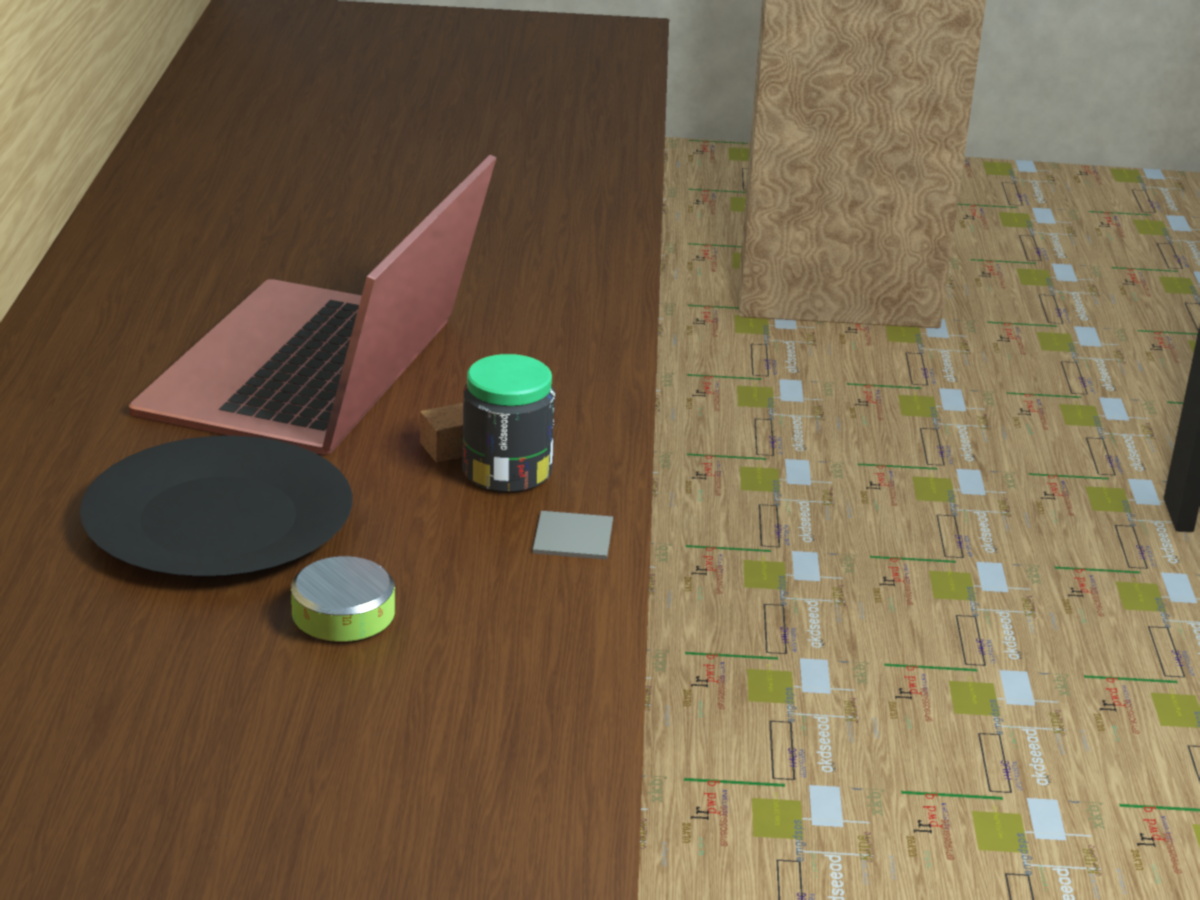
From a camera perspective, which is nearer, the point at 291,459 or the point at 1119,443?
the point at 291,459

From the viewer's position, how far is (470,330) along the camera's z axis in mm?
2215

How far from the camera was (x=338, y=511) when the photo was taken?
1857 millimetres

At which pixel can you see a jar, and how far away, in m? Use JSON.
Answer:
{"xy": [508, 423], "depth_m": 1.885}

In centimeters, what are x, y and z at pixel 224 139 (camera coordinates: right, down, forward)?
(-47.8, -39.5, 265.2)

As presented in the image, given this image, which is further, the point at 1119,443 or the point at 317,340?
the point at 1119,443

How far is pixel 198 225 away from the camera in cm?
241.9

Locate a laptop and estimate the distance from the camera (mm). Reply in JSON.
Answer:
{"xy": [307, 337], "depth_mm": 2156}

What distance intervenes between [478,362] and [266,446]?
0.217m

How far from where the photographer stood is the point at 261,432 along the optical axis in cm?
198.4

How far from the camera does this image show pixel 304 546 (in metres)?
1.807

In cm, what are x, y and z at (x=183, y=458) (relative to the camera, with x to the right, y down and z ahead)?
(-38.6, 0.8, 193.3)

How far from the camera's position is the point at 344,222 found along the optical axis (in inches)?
96.24

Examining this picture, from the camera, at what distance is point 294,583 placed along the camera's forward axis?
1724 mm

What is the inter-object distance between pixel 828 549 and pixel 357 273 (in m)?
1.341

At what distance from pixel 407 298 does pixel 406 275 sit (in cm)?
4.6

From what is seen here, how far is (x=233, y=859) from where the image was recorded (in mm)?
1478

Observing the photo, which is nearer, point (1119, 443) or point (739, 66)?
point (1119, 443)

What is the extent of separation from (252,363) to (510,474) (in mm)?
348
